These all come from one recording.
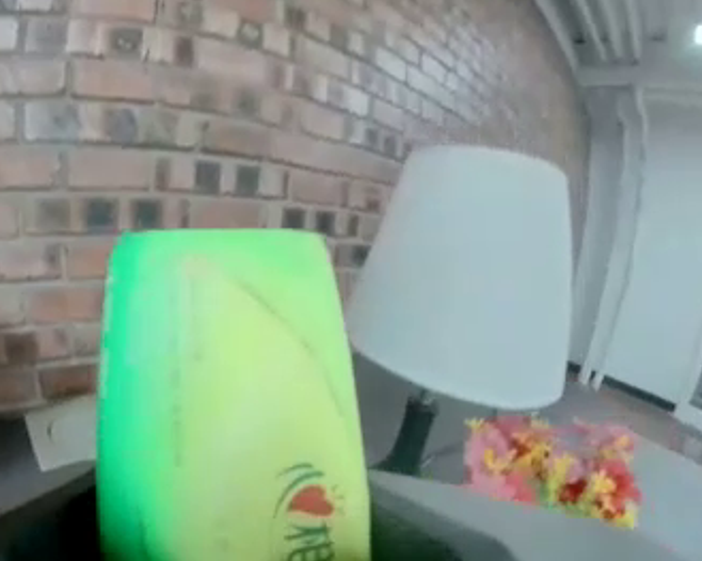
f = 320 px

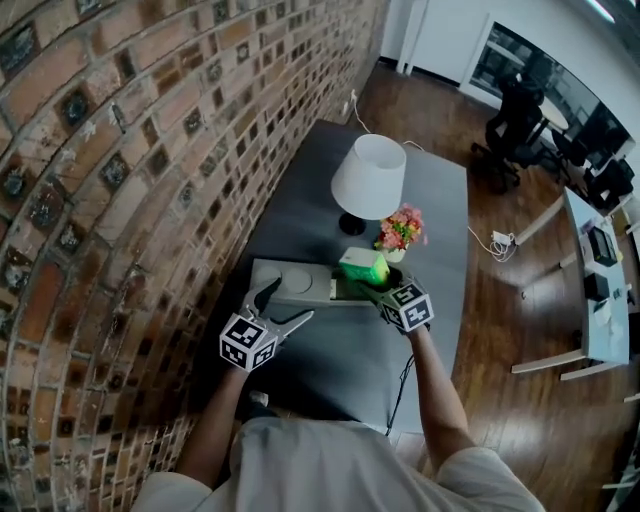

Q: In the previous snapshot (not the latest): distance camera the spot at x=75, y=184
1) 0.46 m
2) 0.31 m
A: 2
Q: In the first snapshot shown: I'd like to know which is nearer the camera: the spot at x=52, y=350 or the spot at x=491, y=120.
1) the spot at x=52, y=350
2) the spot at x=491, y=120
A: 1
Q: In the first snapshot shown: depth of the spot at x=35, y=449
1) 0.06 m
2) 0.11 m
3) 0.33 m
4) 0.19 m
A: 4
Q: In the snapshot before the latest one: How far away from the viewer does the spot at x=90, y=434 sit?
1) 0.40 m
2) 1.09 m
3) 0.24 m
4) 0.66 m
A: 3
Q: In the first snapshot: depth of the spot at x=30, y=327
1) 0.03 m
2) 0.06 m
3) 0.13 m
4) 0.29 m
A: 4
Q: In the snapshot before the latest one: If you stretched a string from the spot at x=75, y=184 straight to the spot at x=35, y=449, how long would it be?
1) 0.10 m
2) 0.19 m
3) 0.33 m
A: 3
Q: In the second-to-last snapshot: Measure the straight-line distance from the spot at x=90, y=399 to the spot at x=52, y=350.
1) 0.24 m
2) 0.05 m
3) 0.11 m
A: 3
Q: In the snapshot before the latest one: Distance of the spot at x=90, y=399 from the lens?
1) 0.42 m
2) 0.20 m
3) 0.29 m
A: 3
